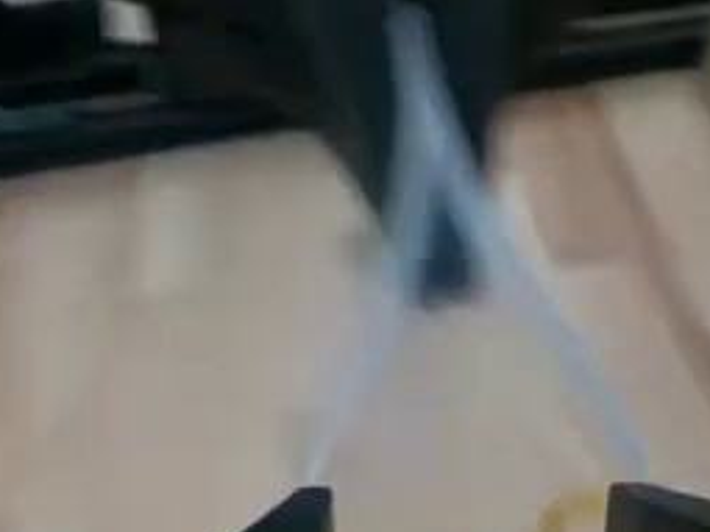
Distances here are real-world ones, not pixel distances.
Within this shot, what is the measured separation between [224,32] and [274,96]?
0.049 feet

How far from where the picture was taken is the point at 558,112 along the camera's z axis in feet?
1.509

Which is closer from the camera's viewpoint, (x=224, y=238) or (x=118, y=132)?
(x=224, y=238)

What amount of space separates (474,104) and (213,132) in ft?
1.126

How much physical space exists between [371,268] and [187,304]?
3.17 inches

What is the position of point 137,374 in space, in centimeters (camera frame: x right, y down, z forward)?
(-8.8, 4.4, 36.6)

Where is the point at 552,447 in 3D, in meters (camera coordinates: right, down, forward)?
(0.072, 0.066, 0.323)

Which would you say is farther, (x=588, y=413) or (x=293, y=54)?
(x=588, y=413)

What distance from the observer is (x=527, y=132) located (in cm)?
45.1

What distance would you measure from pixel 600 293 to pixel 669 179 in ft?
0.265

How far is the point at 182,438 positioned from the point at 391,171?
23.5 centimetres

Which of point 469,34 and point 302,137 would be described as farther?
point 302,137

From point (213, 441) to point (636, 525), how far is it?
26.5cm

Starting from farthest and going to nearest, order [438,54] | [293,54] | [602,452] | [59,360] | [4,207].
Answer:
[4,207]
[59,360]
[602,452]
[293,54]
[438,54]

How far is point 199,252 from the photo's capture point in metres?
0.411

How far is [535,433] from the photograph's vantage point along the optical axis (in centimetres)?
32.8

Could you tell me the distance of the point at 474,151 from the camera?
0.437 ft

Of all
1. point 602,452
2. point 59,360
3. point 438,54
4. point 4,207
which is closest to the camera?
point 438,54

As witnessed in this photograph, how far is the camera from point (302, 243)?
1.345 feet

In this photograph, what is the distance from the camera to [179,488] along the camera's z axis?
32.7cm

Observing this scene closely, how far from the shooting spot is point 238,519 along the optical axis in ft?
1.036

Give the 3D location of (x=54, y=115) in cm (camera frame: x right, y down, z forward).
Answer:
(-14.6, -7.2, 45.4)

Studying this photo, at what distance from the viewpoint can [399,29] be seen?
0.140 m
